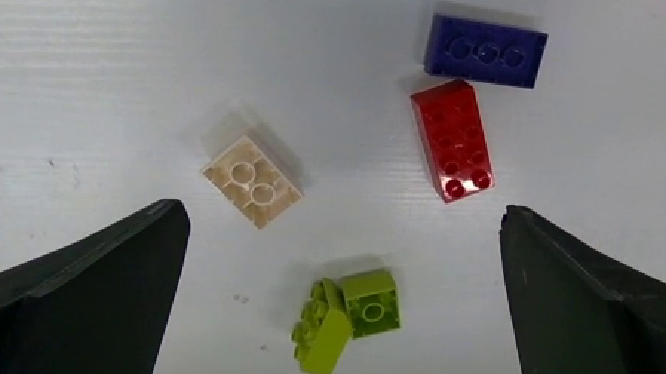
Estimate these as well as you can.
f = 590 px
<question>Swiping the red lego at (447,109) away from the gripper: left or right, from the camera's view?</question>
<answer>Right</answer>
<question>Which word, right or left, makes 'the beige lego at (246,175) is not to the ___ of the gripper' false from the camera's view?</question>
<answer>Left</answer>
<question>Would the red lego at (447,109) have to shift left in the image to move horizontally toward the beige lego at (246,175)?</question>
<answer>Yes</answer>
